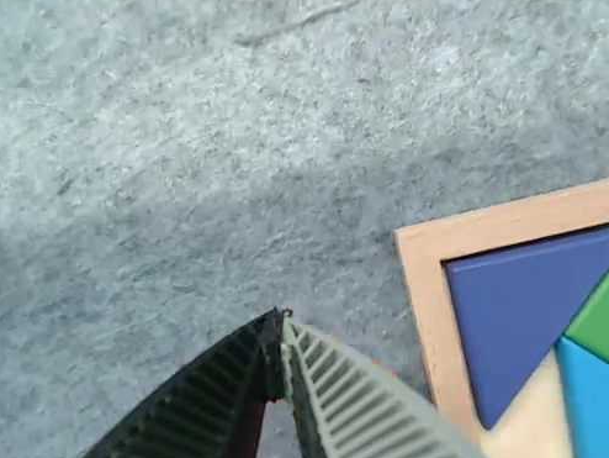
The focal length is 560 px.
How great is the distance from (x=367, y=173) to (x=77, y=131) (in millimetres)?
78

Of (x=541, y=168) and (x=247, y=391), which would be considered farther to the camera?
(x=541, y=168)

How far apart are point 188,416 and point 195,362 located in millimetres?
16

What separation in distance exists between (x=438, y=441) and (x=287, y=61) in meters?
0.100

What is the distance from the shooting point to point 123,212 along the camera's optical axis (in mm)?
153

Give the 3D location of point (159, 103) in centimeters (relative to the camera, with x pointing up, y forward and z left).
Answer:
(3.3, 14.9, 3.8)

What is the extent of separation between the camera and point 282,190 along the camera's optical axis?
0.492ft

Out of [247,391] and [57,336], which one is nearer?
[247,391]

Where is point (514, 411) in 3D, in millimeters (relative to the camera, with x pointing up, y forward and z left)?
(-50, 152, -58)

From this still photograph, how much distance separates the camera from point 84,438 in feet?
0.538

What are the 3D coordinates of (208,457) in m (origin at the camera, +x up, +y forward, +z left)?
(-0.035, 0.086, 0.015)

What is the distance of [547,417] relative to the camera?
0.152m

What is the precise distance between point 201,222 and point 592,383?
0.111 meters

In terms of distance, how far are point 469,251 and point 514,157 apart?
1.09 inches

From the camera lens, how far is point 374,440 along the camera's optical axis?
0.088 metres

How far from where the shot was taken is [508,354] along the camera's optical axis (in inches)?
5.68

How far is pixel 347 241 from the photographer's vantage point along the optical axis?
0.151 meters

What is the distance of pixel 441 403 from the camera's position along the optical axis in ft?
0.486

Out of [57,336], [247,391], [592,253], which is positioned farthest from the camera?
[57,336]

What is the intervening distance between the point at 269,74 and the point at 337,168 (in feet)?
0.098

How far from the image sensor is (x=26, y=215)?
15.5 cm

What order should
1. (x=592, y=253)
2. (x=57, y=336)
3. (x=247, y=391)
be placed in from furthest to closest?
(x=57, y=336) > (x=592, y=253) > (x=247, y=391)
